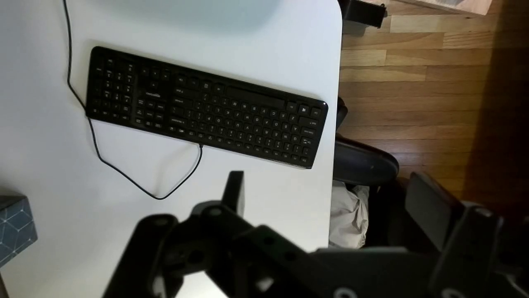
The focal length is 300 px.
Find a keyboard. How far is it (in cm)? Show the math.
Pixel: (155, 96)
Endpoints: (88, 80), (320, 136)
Size in pixels = √((320 − 88)² + (136 − 80)²) = 239 px
Real size ≈ 45.0 cm
Depth = focal length × real size / size in pixels = 300 × 45.0 / 239 = 56.5 cm
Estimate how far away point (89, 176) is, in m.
0.649
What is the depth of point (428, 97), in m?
1.267
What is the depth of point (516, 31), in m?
1.165
